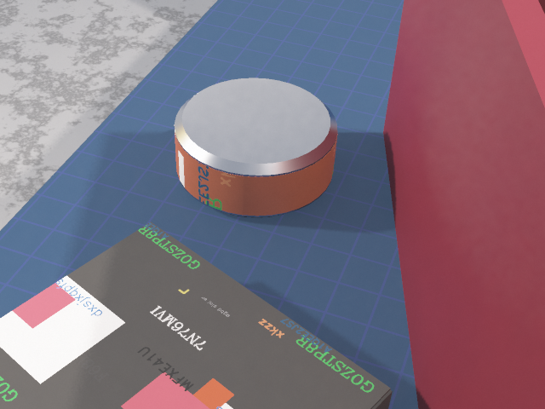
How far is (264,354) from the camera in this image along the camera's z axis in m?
0.312

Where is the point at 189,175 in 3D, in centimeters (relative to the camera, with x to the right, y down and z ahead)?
(-4.2, -1.4, 41.3)

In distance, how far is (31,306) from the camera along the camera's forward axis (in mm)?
326

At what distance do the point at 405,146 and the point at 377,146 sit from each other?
0.072 meters

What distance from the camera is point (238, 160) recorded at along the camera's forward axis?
0.394 metres

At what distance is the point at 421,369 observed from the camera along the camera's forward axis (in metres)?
0.330

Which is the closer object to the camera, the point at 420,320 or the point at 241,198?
the point at 420,320

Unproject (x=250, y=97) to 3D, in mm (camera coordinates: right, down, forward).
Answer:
(-12, -57, 436)

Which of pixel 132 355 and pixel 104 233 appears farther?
pixel 104 233

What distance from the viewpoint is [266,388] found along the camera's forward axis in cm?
30.0

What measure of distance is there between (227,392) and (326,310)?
0.085m

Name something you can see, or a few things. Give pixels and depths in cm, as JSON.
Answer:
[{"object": "can", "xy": [255, 147], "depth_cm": 40.3}]

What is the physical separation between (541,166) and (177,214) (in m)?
0.248

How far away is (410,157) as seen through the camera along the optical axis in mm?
381

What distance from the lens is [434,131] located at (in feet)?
1.069

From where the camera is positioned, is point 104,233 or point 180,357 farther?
point 104,233

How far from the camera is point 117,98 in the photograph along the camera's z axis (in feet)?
5.490

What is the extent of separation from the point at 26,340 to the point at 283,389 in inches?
3.97
